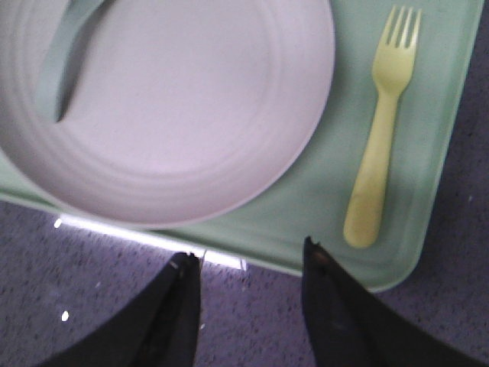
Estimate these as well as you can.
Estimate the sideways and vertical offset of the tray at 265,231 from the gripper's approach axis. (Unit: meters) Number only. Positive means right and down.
(+0.012, +0.055)
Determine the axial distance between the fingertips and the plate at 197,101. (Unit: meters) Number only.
0.161
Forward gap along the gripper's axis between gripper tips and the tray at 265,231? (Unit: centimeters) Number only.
12.9
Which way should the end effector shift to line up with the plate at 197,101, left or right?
left
